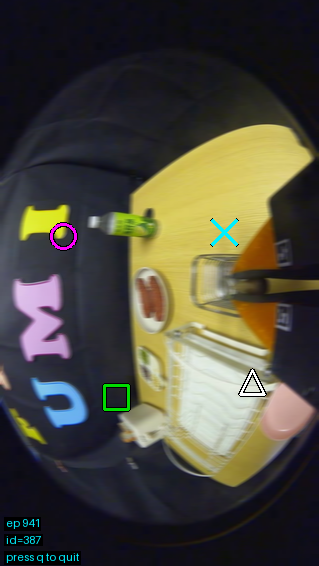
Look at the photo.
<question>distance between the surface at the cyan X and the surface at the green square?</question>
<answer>90 centimetres</answer>
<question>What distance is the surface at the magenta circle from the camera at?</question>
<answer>56 centimetres</answer>
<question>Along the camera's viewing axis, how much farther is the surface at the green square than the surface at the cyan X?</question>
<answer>40 centimetres</answer>
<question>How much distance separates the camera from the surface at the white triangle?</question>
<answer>21 centimetres</answer>
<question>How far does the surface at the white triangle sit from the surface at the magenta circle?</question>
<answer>84 centimetres</answer>
